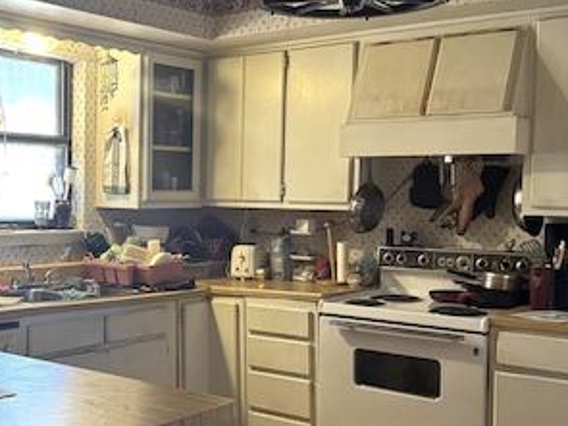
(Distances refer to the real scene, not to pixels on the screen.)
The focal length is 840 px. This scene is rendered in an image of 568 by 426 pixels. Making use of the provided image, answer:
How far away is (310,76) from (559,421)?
2029 mm

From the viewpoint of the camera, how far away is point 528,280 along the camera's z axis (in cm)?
388

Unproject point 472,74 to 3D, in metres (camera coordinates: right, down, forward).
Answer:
(0.79, -0.59, 3.78)

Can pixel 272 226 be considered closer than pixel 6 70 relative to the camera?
No

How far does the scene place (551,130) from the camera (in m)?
3.70

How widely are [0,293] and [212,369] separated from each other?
118 cm

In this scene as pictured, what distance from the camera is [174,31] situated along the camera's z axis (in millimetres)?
4249

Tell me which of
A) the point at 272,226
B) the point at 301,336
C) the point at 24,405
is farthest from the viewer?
the point at 272,226

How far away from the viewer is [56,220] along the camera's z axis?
4.29 metres

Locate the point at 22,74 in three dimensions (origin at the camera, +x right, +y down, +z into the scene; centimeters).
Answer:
(-133, -71, 417)

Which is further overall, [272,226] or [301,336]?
[272,226]

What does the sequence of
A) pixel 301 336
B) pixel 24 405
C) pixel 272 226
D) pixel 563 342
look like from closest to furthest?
1. pixel 24 405
2. pixel 563 342
3. pixel 301 336
4. pixel 272 226

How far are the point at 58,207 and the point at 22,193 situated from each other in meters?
0.22

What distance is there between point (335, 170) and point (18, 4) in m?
1.75

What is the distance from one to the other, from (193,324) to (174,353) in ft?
0.62

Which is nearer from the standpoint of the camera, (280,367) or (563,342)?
(563,342)

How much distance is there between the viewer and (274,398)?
412 cm

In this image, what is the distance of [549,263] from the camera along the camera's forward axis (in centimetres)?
389

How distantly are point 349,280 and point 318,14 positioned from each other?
2.06m

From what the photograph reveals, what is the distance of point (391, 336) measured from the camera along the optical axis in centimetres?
371

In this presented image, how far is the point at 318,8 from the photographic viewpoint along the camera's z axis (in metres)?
2.57

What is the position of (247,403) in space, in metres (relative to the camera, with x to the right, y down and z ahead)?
(-0.18, 0.95, 4.20)

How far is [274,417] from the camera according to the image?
163 inches
